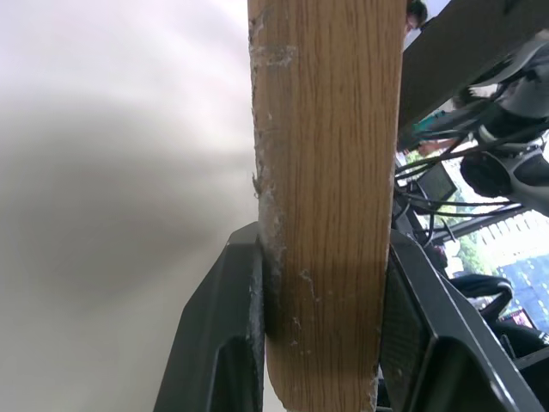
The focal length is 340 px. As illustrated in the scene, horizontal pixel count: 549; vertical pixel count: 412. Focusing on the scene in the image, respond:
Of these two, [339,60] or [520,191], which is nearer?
[339,60]

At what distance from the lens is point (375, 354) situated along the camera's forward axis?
7.4cm

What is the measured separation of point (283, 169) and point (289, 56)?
2.0 centimetres

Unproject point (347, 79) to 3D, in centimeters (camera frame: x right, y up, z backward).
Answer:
(1.3, 2.3, -6.1)

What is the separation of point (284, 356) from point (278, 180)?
0.04m

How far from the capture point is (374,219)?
0.216 ft

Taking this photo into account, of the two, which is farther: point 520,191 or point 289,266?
point 520,191

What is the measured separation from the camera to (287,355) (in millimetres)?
75

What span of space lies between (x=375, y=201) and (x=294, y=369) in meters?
0.04

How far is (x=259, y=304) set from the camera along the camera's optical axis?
65mm

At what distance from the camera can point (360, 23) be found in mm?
59

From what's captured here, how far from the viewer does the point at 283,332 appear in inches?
2.90

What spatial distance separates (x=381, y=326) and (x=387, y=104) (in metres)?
0.05

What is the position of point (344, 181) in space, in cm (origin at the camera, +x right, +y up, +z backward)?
(1.3, 0.5, -6.4)

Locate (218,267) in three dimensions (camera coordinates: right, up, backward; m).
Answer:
(-0.011, -0.012, -0.067)

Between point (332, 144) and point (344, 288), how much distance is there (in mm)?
29

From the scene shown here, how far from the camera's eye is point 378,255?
6.7cm

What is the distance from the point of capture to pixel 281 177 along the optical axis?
0.213 feet

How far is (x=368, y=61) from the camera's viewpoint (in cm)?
6.1

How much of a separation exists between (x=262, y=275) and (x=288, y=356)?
20mm
